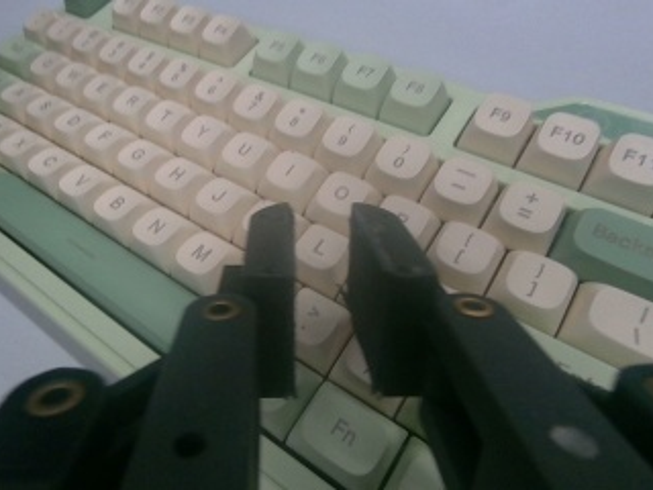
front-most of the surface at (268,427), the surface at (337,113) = The surface at (268,427)
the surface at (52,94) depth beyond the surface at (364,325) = 3 inches
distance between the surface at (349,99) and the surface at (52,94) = 5 inches
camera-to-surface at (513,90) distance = 8 inches
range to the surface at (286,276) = 3 inches
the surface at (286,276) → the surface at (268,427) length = 2 inches
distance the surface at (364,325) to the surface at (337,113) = 4 inches
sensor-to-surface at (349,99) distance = 6 inches
